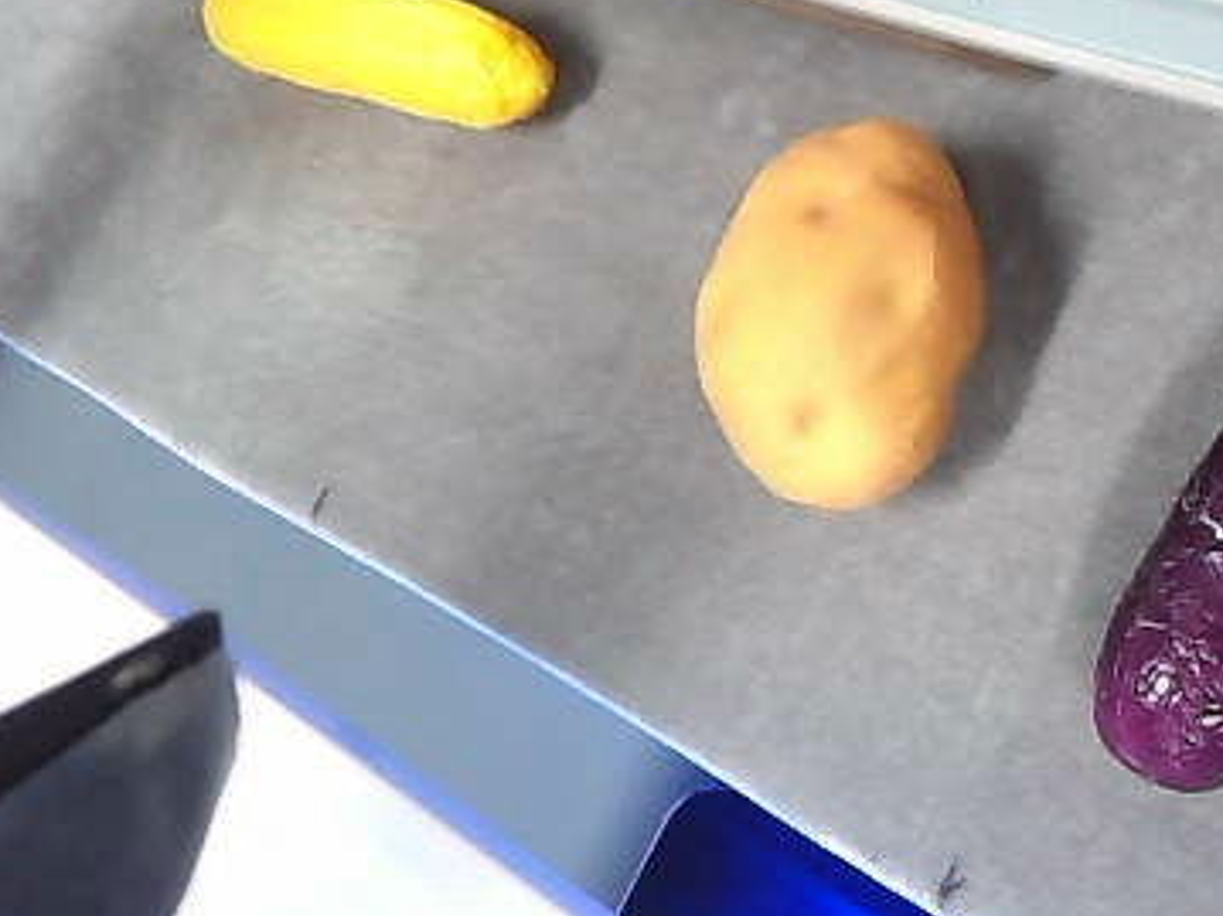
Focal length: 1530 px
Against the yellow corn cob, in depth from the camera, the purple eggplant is closer.
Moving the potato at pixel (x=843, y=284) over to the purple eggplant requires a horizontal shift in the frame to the right.
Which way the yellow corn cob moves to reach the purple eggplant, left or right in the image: right.
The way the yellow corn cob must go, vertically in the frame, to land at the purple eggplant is down.
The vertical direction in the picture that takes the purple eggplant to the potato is up.
